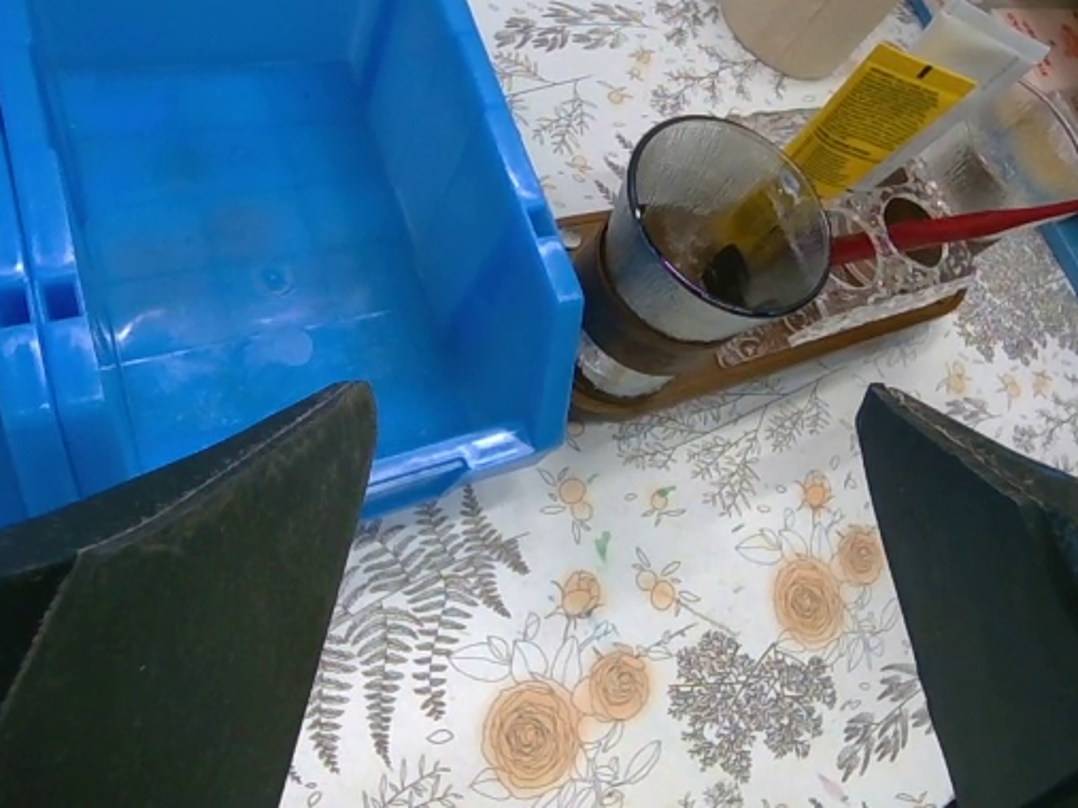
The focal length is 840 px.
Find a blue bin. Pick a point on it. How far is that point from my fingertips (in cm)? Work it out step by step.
Where the fingertips would meet: at (617, 406), depth ~ 14.9 cm
Blue bin: at (275, 186), depth ~ 37.0 cm
Forward = object depth - fingertip depth = 37.0 - 14.9 = 22.1 cm
Right of the fingertips ~ -15.5 cm
Down from the fingertips ~ -7.1 cm
Total distance = sqrt(forward**2 + right**2 + down**2) = sqrt(22.1**2 + (-15.5)**2 + (-7.1)**2) = 27.9 cm
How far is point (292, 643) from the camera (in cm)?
11.4
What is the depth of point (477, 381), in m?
0.347
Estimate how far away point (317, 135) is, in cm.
38.9
